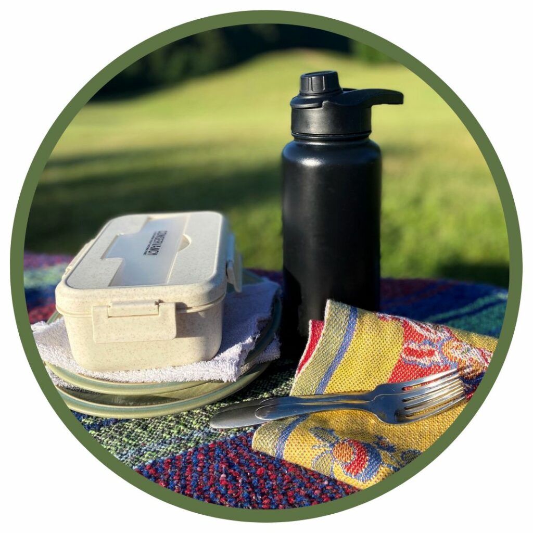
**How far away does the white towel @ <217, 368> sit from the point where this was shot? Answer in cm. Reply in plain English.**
The white towel @ <217, 368> lies at roughly 79.6 centimetres from the camera.

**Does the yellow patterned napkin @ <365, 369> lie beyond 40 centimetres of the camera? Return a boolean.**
true

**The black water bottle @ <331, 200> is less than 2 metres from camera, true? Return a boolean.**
true

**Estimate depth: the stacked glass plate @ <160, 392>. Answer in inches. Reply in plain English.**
The stacked glass plate @ <160, 392> appears at a camera distance of 31.0 inches.

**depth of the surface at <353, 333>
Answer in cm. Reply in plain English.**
The surface at <353, 333> sits 83.1 centimetres from the camera.

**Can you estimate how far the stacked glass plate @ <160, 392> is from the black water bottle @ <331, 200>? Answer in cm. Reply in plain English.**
The estimated distance from the stacked glass plate @ <160, 392> to the black water bottle @ <331, 200> is 22.7 centimetres.

